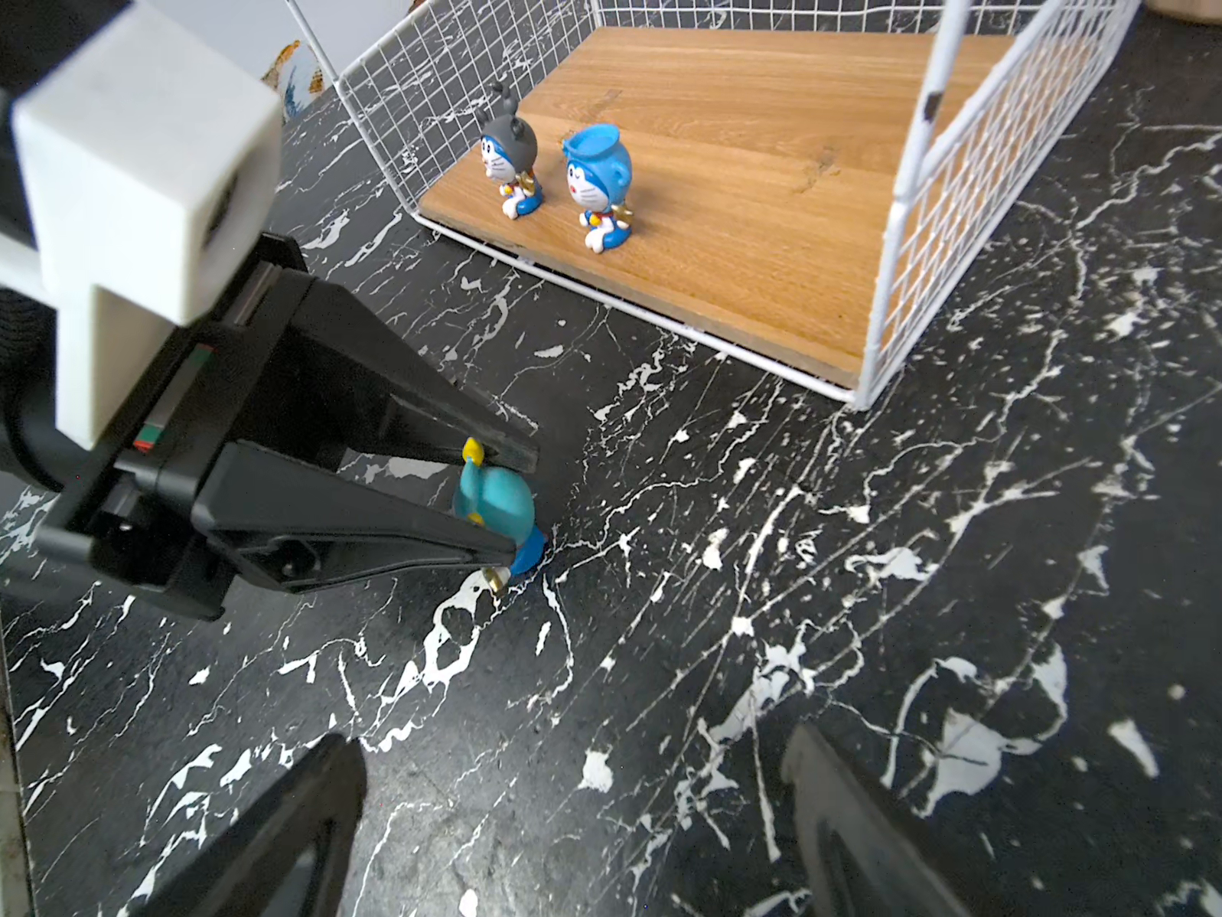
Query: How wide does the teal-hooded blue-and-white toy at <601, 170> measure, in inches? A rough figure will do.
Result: 1 inch
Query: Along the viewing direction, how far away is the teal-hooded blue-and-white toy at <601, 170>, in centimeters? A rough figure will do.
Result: 22 centimeters
